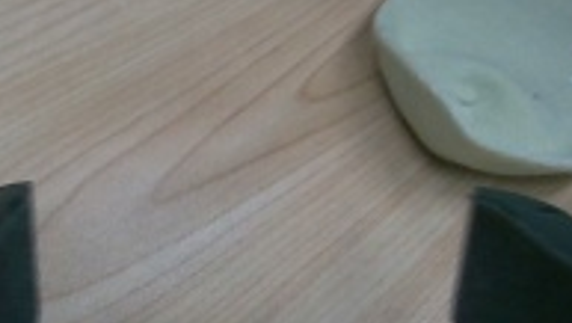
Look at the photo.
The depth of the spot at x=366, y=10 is 8 inches.
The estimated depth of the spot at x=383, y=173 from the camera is 6 inches.
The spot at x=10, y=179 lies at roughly 5 inches from the camera.
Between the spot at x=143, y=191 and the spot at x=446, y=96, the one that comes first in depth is the spot at x=143, y=191.
